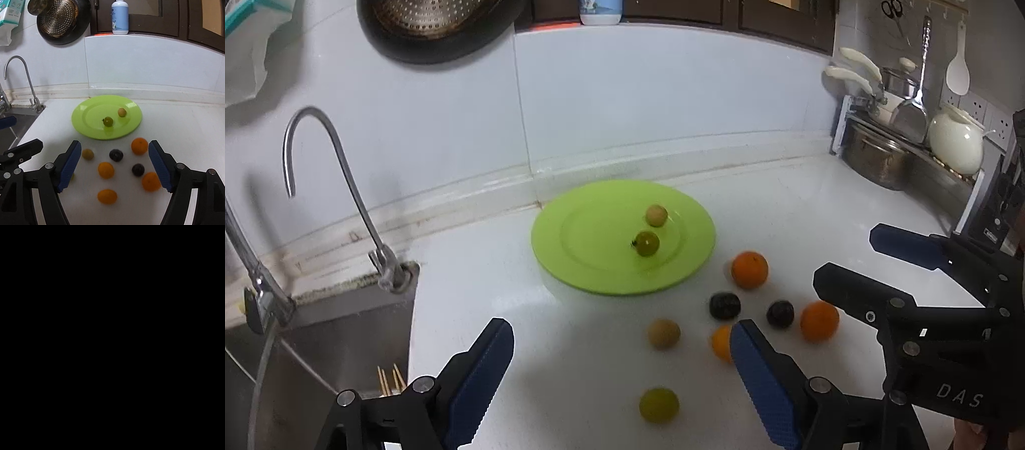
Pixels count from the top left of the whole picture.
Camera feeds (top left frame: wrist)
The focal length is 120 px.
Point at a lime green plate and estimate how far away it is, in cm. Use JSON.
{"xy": [90, 129], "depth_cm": 32.4}
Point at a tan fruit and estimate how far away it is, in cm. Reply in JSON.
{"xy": [122, 112], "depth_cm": 36.4}
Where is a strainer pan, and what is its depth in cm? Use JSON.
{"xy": [63, 18], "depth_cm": 28.1}
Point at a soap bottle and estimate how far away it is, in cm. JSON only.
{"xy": [120, 13], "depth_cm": 30.5}
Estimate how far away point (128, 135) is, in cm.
31.7
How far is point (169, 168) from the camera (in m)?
0.071
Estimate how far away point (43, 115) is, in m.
0.397
